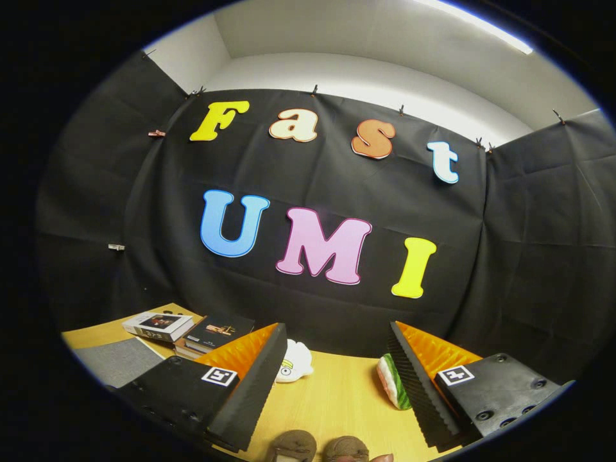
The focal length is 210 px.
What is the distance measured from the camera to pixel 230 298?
0.866 meters

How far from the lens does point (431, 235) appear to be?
85.1 centimetres

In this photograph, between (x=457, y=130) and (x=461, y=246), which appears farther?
(x=457, y=130)

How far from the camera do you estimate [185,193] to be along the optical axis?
2.972ft

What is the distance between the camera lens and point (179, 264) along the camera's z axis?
2.857ft

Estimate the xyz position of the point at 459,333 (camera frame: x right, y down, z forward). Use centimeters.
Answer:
(74.8, 60.6, 74.6)

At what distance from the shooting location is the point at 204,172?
0.909 meters

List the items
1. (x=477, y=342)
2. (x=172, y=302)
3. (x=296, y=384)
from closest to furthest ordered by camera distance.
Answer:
(x=296, y=384)
(x=477, y=342)
(x=172, y=302)

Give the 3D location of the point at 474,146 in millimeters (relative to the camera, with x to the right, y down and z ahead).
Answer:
(986, -625, 892)

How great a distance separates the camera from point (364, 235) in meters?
0.862

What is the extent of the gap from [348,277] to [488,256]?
0.744 metres

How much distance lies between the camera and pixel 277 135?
2.982 ft

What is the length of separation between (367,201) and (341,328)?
0.661 metres

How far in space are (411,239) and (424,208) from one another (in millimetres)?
183

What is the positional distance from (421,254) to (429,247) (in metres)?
0.058

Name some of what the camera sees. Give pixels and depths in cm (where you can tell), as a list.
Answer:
- green-and-white striped plush [393,382]: 38.2 cm
- grey mat [118,362]
- white plush toy [293,364]: 48.7 cm
- wooden table [342,398]

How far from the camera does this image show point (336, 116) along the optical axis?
2.986 ft
